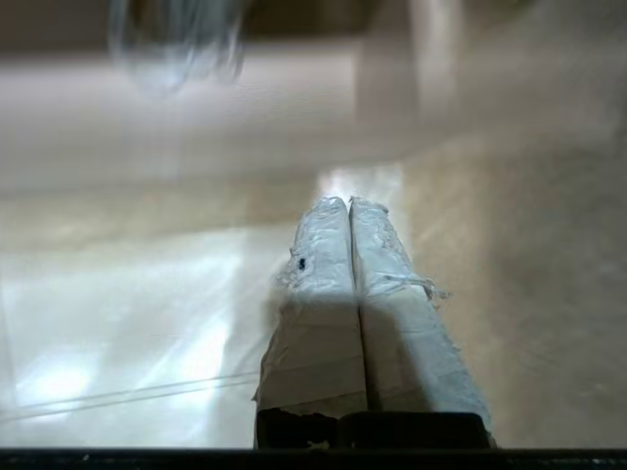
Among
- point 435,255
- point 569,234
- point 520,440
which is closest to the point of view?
point 569,234

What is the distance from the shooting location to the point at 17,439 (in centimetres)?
53.5

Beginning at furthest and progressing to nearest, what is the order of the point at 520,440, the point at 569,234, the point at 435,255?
the point at 435,255, the point at 520,440, the point at 569,234

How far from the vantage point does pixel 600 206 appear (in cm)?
25.6

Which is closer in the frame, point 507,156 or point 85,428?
point 507,156

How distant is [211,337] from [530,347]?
390 millimetres

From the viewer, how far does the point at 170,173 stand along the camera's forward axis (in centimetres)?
56.1

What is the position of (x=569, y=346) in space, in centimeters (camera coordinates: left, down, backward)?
(-18.3, 7.9, -29.9)

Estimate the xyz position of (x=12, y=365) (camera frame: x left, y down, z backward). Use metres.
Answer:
(0.385, 0.168, -0.532)

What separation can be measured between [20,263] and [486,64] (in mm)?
578

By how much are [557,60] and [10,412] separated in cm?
69.4

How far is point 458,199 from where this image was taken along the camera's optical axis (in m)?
0.430

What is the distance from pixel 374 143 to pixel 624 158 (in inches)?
15.19

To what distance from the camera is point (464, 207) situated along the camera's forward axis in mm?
420

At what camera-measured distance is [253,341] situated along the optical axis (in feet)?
1.890

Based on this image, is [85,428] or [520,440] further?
[85,428]

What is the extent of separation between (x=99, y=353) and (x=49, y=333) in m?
0.067

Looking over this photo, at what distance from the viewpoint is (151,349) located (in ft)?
1.829

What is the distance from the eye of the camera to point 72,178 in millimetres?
543

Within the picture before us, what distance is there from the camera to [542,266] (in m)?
0.316

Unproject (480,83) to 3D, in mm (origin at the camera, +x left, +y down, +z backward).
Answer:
(-144, -131, -365)

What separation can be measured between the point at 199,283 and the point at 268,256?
0.100m

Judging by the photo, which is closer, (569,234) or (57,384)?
(569,234)
